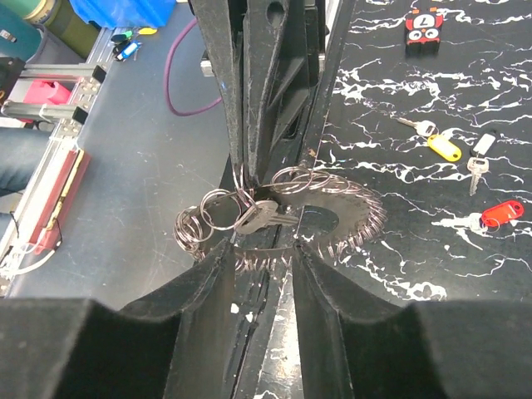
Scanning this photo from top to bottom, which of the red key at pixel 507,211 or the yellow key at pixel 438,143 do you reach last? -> the red key
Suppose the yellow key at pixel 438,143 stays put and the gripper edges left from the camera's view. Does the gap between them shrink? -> no
